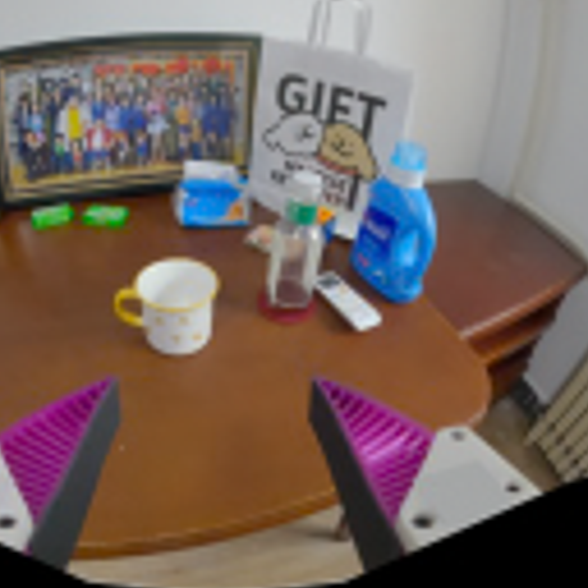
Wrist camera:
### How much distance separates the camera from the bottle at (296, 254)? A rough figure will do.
roughly 52cm

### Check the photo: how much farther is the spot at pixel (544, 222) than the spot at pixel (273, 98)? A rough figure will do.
roughly 47cm

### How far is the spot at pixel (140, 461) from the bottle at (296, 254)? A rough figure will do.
roughly 31cm

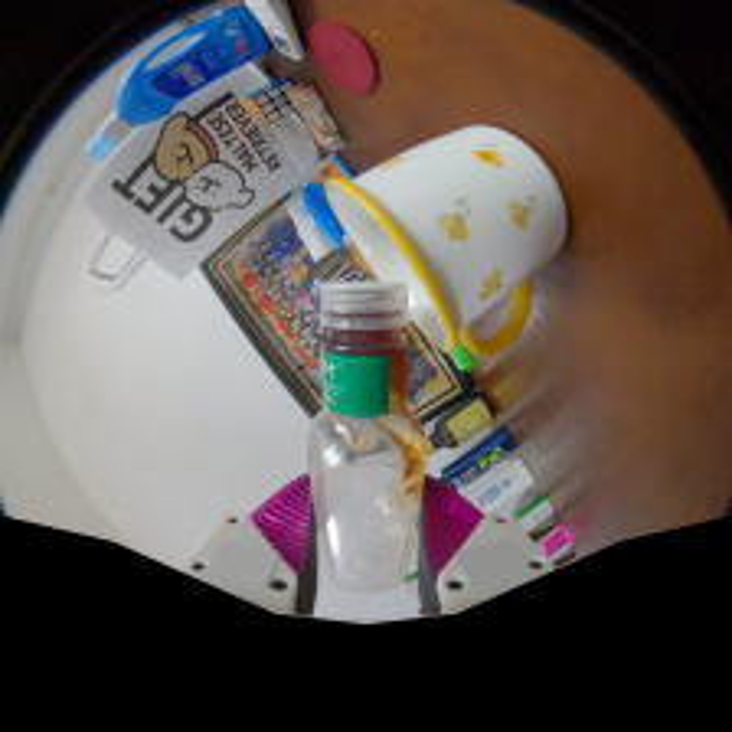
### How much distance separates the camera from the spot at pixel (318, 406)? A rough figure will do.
roughly 64cm

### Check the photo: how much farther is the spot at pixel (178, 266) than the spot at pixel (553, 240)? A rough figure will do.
roughly 31cm

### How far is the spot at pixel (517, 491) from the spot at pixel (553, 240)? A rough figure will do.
roughly 60cm

